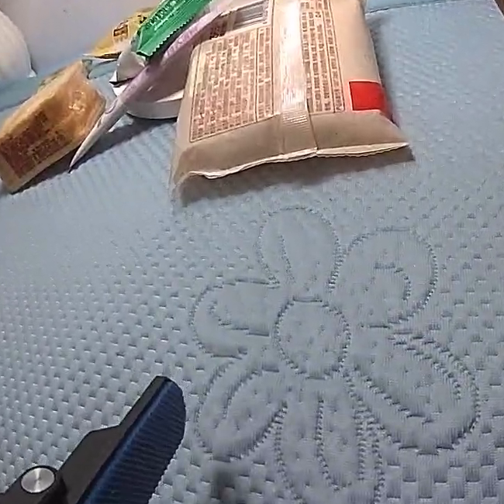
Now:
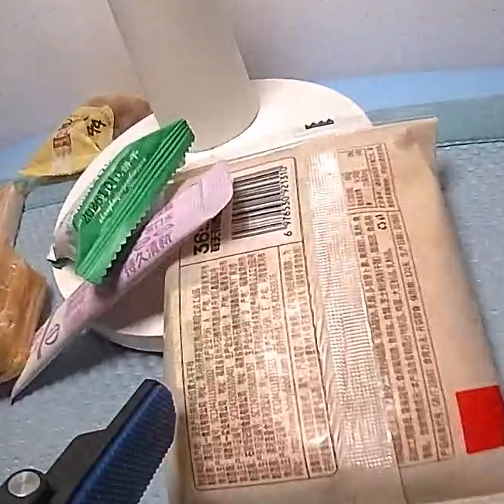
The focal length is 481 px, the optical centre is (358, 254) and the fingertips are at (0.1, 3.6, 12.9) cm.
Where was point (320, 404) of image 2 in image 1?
[269, 89]
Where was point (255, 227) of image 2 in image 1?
[246, 22]
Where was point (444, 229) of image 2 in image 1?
[358, 22]
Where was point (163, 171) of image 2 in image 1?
[195, 8]
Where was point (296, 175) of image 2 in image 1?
[273, 2]
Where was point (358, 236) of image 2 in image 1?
[303, 20]
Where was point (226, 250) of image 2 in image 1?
[228, 34]
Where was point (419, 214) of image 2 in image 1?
[343, 13]
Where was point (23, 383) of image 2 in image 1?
[82, 150]
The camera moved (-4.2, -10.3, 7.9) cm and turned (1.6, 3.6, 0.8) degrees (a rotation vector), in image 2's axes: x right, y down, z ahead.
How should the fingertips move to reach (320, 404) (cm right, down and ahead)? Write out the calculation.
Match in image 1: (269, 89)
Lens distortion: significant, but it mostly cancels in the depth
Corrected for the turn = (269, 89) rotated by (-1.6, -3.6, -0.8) degrees = (236, 103)
Parallax in y = 103 - 404 = -301 px
Pixels from centre = 103 - 254 = -151 px
Depth = (focal length × move down - pixels from centre × move ahead) / parallax = (481 × (-10.3) - (-151) × 7.9) / (-301) = (-4954.3 - (-1192.9)) / (-301) = -3761.4 / (-301) = 12.5 cm
Right of the camera = (x - centre x) × depth / focal length = (320 - 358) × 12.5 / 481 = -1.0 cm
Down from the camera = (y - centre y) × depth / focal length = (404 - 254) × 12.5 / 481 = 3.9 cm
Offset = (right, down, depth) - fingertips = (-1.0, 3.9, 12.5) - (0.1, 3.6, 12.9) = (-1.1, 0.3, -0.4) cm
If I closed now, would that point be between the fingertips? yes
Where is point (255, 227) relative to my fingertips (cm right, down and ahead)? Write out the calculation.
Match in image 1: (246, 22)
Lens distortion: too large to triangulate
Depth ≈ 14.1 cm
Right of the camera = (x - centre x) × depth / focal length = (255 - 358) × 14.1 / 481 = -3.0 cm
Down from the camera = (y - centre y) × depth / focal length = (227 - 254) × 14.1 / 481 = -0.8 cm
Offset = (right, down, depth) - fingertips = (-3.0, -0.8, 14.1) - (0.1, 3.6, 12.9) = (-3.1, -4.4, 1.2) cm
If I closed now, would that point be between the fingertips? no
